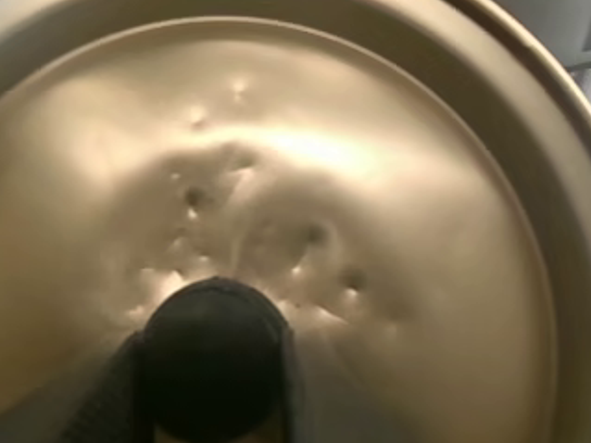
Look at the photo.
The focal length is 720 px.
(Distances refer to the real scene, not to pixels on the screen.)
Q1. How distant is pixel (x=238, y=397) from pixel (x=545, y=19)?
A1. Approximately 181.0 centimeters

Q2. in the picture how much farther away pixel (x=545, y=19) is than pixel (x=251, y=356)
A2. Approximately 161.7 centimeters

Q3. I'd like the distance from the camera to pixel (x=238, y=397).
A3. Approximately 12.5 centimeters

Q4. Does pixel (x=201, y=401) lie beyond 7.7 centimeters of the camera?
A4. Yep

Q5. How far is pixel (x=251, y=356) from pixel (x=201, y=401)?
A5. Approximately 1.2 centimeters

